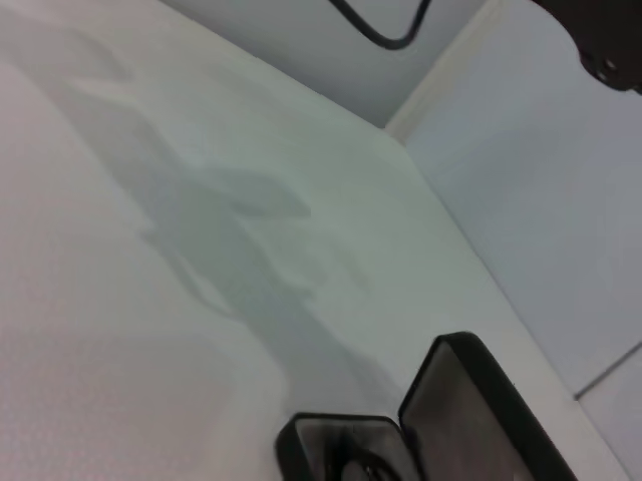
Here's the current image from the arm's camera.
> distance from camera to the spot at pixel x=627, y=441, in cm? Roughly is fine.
49 centimeters
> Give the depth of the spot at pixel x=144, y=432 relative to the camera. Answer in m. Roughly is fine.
0.22 meters
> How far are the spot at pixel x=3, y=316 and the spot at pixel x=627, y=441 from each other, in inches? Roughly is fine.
18 inches
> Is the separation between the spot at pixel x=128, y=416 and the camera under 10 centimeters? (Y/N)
N
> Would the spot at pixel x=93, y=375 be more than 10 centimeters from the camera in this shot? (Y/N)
Y
